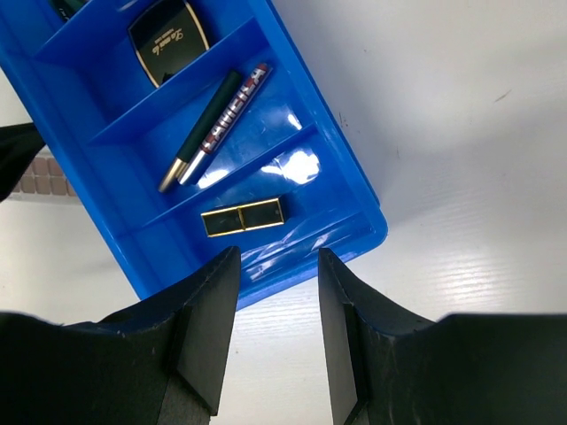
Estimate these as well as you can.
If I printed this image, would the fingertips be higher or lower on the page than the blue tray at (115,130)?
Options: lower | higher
lower
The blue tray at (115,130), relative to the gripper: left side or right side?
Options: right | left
left
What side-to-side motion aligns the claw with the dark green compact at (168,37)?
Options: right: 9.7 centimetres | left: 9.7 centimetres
left: 9.7 centimetres
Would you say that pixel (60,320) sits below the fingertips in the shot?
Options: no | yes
yes
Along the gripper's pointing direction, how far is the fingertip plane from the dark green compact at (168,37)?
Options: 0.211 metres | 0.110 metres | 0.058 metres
0.211 metres
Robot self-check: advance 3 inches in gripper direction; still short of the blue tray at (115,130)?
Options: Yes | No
Yes
